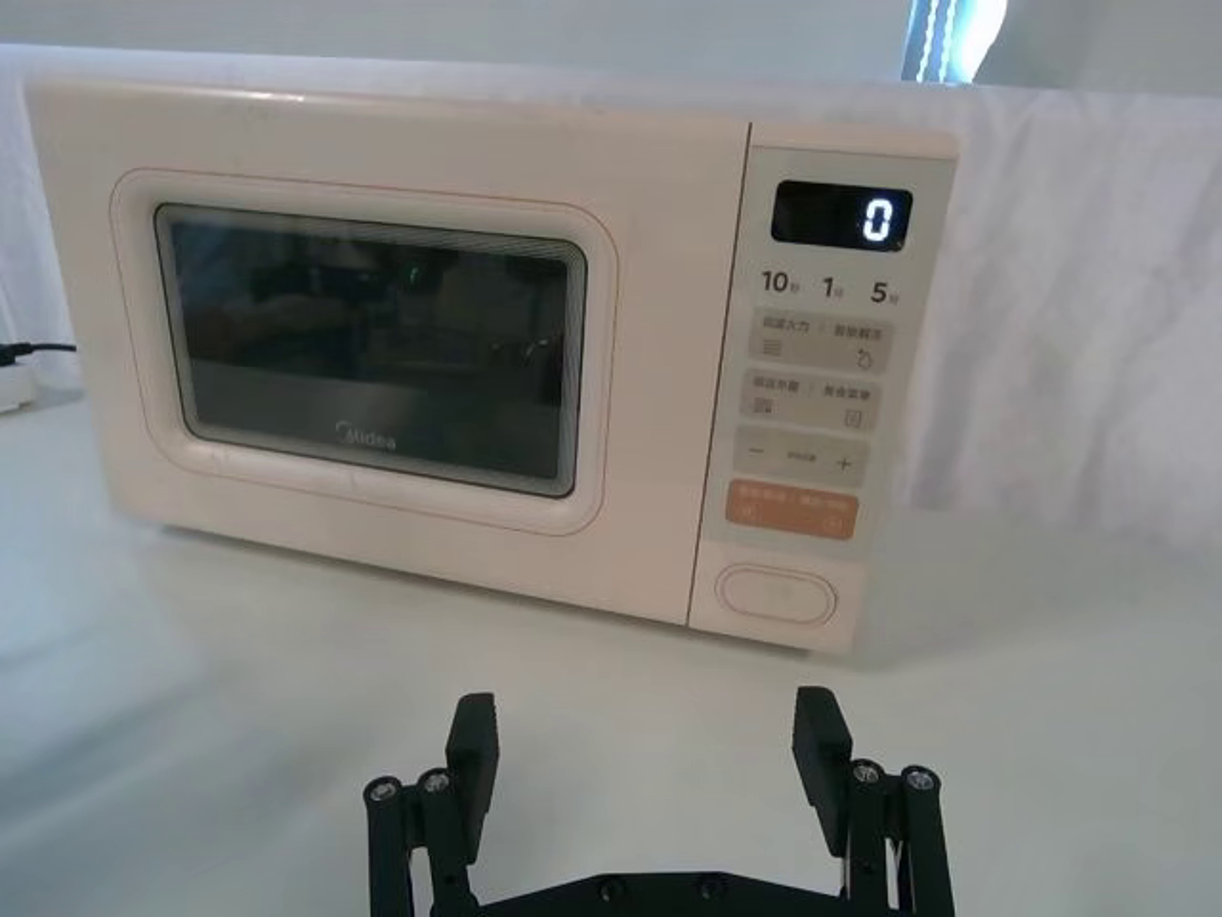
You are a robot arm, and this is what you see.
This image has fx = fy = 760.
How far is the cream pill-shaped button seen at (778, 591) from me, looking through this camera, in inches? 14.5 in
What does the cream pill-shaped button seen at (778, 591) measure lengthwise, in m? 0.059 m
